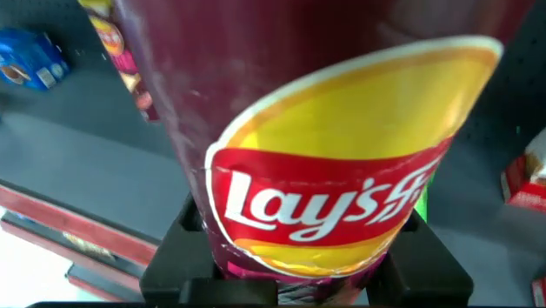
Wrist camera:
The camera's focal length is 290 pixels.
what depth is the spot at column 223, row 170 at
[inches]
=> I'd estimate 2.0 in.
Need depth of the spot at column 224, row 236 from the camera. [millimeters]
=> Estimated at 63 mm.
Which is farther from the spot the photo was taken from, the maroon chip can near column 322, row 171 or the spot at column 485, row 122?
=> It would be the spot at column 485, row 122.
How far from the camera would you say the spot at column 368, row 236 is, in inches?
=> Around 2.4 in.
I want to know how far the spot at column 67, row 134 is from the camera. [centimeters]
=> Estimated at 46.3 cm.
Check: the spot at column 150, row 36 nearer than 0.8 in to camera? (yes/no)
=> No.
